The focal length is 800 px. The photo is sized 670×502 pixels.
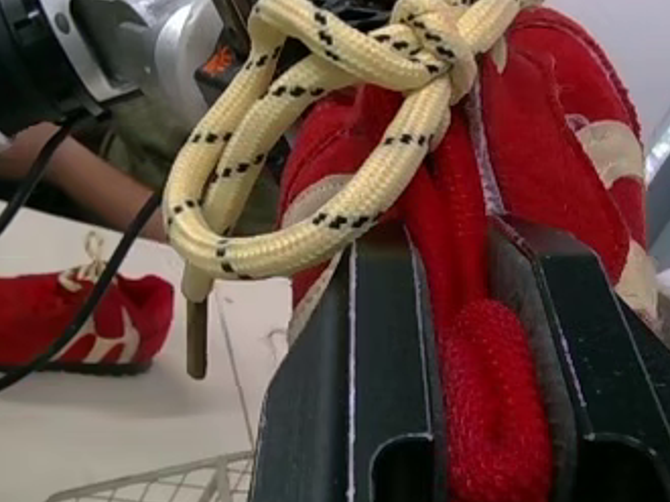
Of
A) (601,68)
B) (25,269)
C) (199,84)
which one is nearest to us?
(601,68)

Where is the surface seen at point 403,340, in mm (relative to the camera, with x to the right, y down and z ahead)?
(6, 7, 65)

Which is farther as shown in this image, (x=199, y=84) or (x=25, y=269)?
(x=25, y=269)

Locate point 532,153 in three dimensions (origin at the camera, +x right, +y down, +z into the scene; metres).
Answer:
(0.026, -0.013, 0.105)

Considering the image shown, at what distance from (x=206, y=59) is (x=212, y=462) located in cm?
18.2

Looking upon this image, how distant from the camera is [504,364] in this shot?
0.229 feet

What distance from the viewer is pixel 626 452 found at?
59 mm

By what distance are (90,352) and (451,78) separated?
479mm

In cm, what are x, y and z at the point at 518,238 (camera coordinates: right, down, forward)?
(1.9, -0.1, 8.2)

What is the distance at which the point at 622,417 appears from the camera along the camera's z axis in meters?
0.06

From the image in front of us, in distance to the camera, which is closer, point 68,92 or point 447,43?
point 447,43

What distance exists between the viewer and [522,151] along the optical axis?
0.341ft

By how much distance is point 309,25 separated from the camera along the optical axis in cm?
9.7

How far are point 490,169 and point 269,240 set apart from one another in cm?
3.2

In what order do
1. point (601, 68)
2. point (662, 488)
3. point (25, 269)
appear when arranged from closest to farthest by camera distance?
point (662, 488)
point (601, 68)
point (25, 269)

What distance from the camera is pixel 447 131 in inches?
3.90

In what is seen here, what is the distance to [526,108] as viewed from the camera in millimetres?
109

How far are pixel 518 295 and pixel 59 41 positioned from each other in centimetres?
26.9

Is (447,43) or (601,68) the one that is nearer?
(447,43)

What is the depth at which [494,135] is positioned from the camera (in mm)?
104

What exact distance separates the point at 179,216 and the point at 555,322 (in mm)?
51

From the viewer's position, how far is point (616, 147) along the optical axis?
13.7 cm

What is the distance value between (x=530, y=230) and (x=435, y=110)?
0.02m
